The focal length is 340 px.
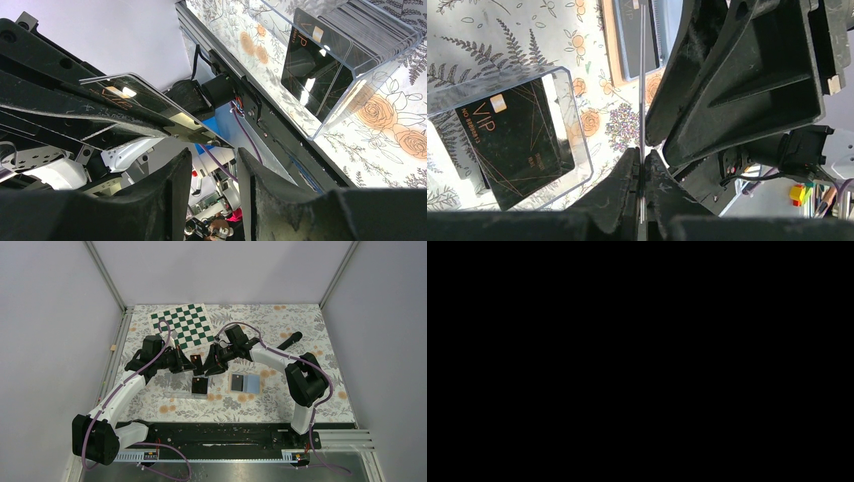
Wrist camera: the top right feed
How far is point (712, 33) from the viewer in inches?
7.53

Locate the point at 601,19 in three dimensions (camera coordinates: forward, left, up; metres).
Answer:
(0.338, 0.039, 0.101)

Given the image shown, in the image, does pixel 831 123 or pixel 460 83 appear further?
pixel 831 123

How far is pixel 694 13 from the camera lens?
18.8 cm

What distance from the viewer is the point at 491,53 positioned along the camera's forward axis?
26.4 centimetres

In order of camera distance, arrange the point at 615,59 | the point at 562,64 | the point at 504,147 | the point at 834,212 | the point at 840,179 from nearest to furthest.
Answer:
the point at 504,147 < the point at 562,64 < the point at 615,59 < the point at 840,179 < the point at 834,212

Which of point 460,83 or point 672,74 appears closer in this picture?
point 672,74

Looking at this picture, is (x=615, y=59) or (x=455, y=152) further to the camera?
(x=615, y=59)

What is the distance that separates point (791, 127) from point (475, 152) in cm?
19.2

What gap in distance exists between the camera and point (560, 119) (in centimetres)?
26.9

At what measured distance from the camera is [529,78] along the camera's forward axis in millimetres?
228

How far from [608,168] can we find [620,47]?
132 mm

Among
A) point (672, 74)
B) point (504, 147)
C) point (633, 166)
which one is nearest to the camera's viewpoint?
point (633, 166)

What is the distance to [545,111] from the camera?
257 millimetres

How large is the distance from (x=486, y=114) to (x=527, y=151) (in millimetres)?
42

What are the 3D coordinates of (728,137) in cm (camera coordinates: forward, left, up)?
(17.0, -4.4, -0.9)

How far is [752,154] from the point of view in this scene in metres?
0.591

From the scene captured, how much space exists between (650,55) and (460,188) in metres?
0.234

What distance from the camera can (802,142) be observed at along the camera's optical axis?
521mm

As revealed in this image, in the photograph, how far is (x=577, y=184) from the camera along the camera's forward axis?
0.346m

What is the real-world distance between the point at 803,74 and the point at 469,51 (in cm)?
22.7

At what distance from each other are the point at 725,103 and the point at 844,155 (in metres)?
0.393

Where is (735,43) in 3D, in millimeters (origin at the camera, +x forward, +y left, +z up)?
(148, -42, 34)
